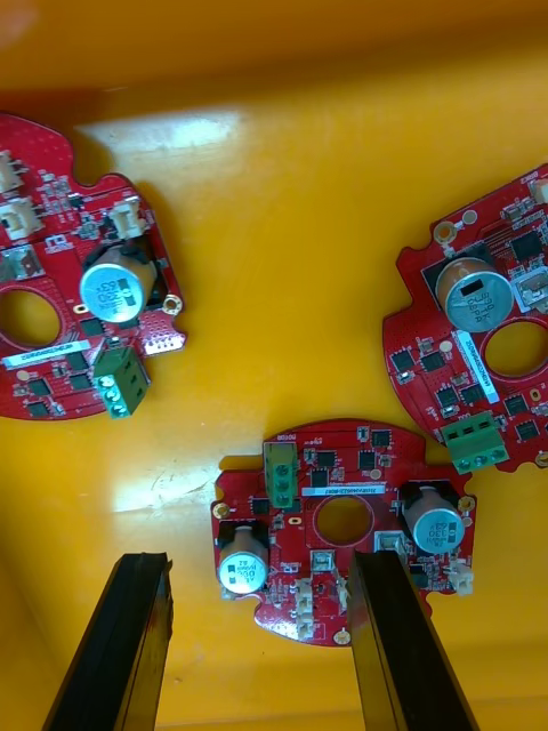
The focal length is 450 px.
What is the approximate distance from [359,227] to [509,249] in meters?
0.040

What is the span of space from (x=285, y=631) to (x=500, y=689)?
0.370ft

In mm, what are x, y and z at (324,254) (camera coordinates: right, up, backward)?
(18, 29, -128)

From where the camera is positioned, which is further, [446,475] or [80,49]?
[446,475]

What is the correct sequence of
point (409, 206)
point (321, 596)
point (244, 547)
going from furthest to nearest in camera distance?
point (321, 596), point (244, 547), point (409, 206)

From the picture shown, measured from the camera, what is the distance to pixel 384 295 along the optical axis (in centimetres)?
13.2

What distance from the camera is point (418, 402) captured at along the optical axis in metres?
0.143

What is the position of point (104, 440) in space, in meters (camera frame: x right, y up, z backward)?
(-0.054, -0.029, -0.153)

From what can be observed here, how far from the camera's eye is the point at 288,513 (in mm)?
157

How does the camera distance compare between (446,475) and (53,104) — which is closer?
(53,104)

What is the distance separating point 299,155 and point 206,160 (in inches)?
0.98

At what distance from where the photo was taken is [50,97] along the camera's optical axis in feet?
0.364

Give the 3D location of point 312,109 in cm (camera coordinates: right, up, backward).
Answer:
(1.3, 6.3, -11.4)

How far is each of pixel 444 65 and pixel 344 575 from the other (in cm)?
16.2

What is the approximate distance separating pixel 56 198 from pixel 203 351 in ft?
0.190

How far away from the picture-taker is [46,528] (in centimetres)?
16.9

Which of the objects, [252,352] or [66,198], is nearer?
[66,198]

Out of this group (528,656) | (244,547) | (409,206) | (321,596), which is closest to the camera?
(409,206)

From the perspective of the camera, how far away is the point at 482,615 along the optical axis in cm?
18.4

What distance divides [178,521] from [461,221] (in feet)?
0.451

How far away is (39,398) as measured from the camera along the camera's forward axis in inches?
5.62

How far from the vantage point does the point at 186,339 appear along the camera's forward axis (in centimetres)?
13.4

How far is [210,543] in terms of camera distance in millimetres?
170
